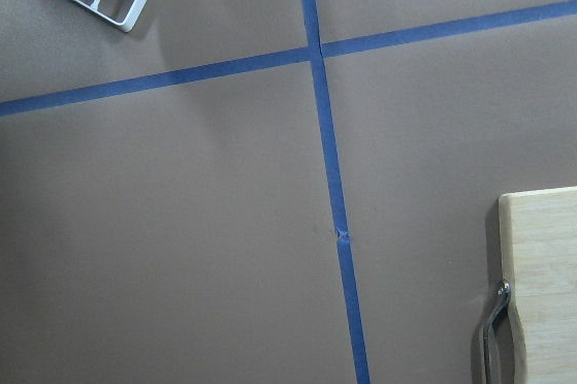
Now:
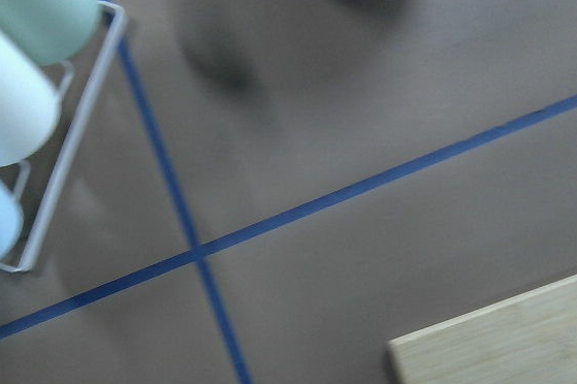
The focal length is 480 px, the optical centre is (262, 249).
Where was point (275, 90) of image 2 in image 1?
out of view
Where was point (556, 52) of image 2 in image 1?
out of view
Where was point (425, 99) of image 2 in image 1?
out of view
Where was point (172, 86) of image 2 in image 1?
out of view
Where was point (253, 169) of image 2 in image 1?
out of view
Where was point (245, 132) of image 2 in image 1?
out of view
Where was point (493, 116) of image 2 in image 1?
out of view
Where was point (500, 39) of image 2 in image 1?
out of view
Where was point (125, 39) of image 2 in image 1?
out of view
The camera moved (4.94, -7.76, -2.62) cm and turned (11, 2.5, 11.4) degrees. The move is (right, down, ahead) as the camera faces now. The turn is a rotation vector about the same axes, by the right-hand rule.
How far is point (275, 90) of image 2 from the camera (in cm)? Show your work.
Same point in image 1: out of view, so can't triangulate
Depth by eye ≈ 40.0 cm
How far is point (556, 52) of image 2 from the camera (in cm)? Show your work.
Same point in image 1: out of view, so can't triangulate
Depth by eye ≈ 38.8 cm
